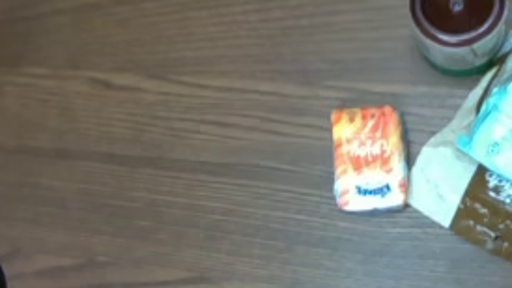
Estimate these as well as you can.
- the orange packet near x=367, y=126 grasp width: 5.3 cm
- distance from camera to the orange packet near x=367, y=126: 45.6 cm
